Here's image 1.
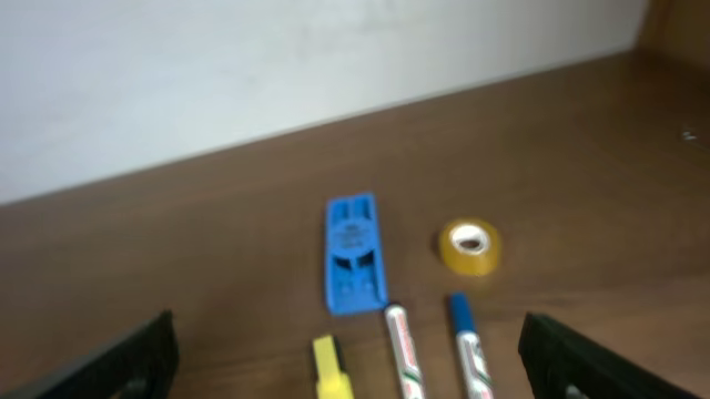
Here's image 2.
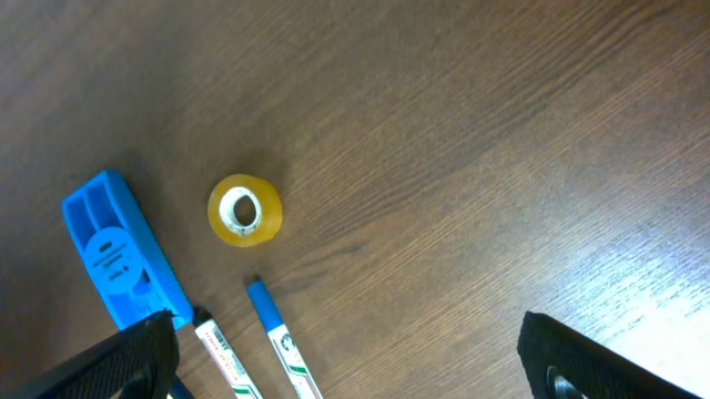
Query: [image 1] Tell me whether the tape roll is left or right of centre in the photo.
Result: Right.
